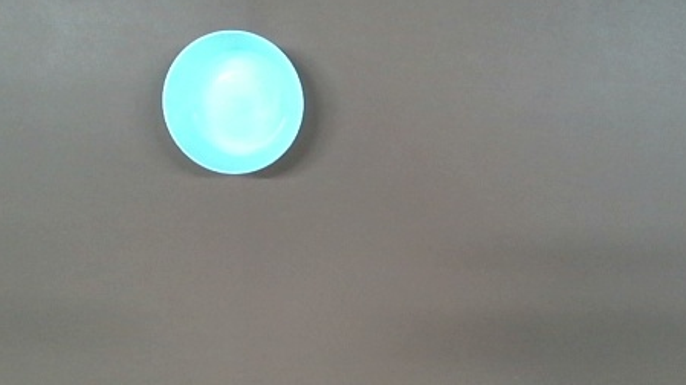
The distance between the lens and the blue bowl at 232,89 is 53.1 centimeters.
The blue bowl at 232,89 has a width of 12.1 centimeters.
